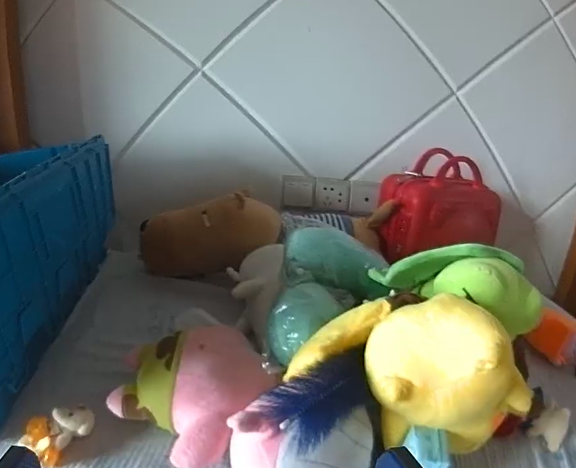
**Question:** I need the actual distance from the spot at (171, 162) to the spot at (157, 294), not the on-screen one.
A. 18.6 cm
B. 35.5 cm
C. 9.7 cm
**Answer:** B

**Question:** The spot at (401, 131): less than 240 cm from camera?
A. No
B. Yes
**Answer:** B

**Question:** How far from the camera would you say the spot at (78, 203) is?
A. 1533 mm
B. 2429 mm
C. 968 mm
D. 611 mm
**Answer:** D

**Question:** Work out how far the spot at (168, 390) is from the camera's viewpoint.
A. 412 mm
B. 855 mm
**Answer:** A

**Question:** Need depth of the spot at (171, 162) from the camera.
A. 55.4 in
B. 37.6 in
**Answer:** B

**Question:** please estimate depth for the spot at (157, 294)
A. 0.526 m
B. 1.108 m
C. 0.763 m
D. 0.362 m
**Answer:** C

